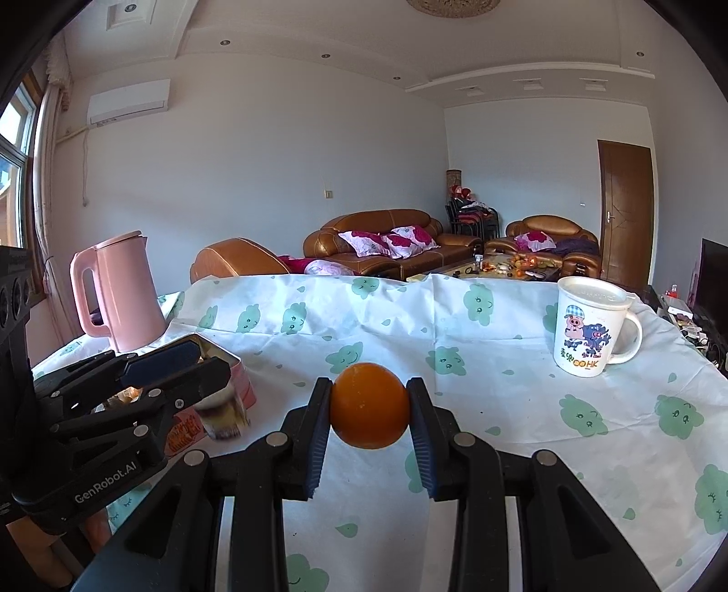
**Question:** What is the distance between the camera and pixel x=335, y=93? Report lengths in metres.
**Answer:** Its depth is about 2.545 m.

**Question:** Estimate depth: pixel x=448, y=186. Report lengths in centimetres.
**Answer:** I'd say 424.5 cm.

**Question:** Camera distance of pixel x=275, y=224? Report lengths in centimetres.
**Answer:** 255.4 cm or so.

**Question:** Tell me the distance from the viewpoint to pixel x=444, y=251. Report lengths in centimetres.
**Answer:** Roughly 300.1 cm from the viewpoint.

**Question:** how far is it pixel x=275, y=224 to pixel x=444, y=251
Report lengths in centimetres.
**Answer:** About 184.2 cm, straight-line.

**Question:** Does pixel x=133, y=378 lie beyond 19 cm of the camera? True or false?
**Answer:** false

